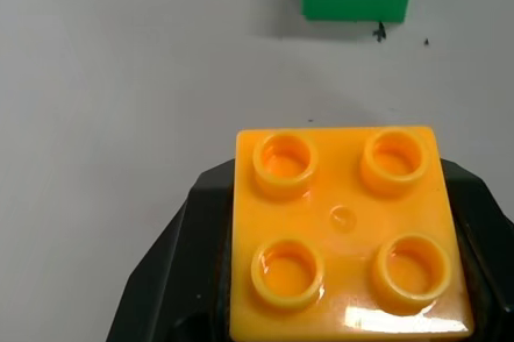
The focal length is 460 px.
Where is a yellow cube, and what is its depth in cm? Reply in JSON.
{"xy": [348, 273], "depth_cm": 6.7}
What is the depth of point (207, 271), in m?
0.06
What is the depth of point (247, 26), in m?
0.15
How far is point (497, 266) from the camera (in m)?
0.06
